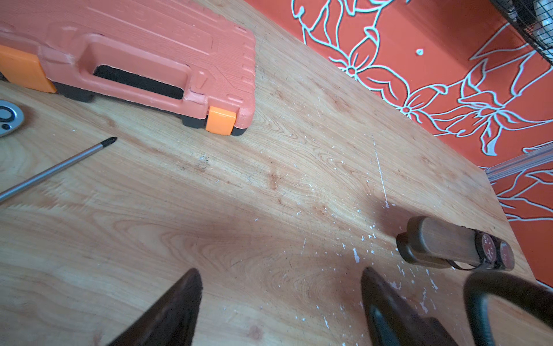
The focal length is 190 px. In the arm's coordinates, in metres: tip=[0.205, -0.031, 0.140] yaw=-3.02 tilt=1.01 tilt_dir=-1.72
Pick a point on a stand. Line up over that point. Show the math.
Stand: at (442, 242)
Where the gripper would land: (230, 277)
Gap right in the image ≈ 0.249 m
Gap up in the image ≈ 0.035 m
Image right, in the arm's axes = (cos(yaw), sin(yaw)) = (cos(-3.02), sin(-3.02)) = (-0.993, -0.121)
Image up, in the arm's axes = (-sin(yaw), cos(yaw)) = (0.121, -0.993)
Move = gap right · image right + gap up · image up = 0.249 · (-0.993, -0.121) + 0.035 · (0.121, -0.993) = (-0.243, -0.065) m
Target = tip + move = (0.205, -0.031) + (-0.243, -0.065) = (-0.038, -0.096) m
Length of the move = √((-0.243)² + (-0.065)²) = 0.252 m
Lined up before the move (within 0.02 m)? 0.252 ≥ 0.02, so no
